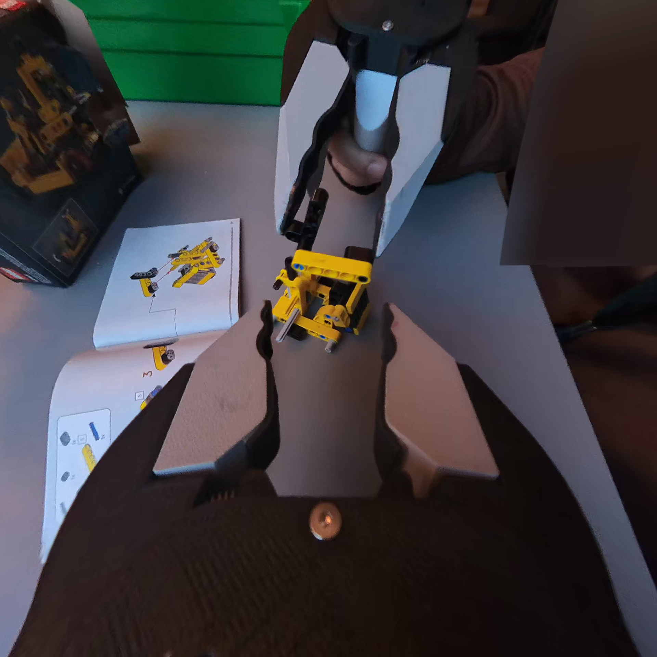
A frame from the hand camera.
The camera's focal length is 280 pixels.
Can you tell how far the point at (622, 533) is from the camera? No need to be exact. 15 cm
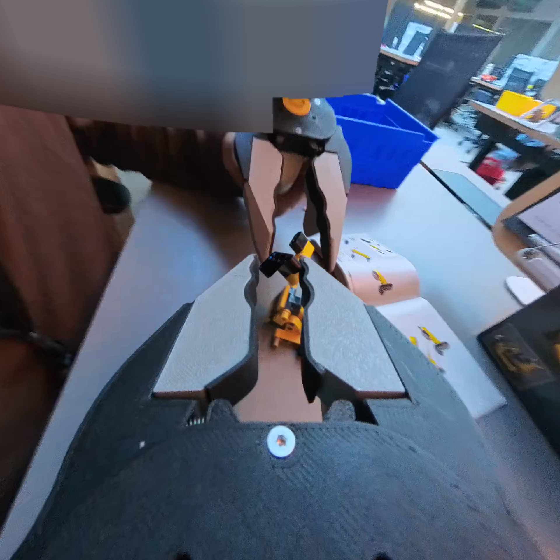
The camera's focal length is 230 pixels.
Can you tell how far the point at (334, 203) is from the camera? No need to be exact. 19 cm
